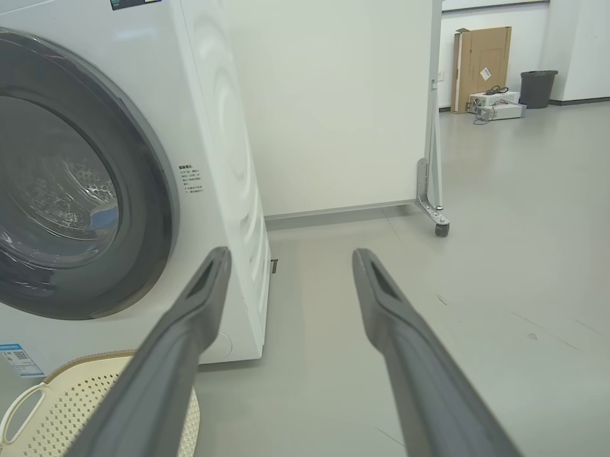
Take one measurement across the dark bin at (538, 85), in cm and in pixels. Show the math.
True span ≈ 27.7 cm
Endpoints: (537, 108), (539, 71)
Span in the image = √((539 - 537)² + (108 - 71)²) = 37 px
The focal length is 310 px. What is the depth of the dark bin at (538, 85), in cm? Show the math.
Depth = focal length × true span / span in the image = 310 × 27.7 / 37 = 232.1 cm
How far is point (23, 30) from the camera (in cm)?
37.7
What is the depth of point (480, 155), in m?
1.757
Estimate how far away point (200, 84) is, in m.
0.446
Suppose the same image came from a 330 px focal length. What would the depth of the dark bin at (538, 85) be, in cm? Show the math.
Depth = focal length × true span / span in the image = 330 × 27.7 / 37 = 247.1 cm
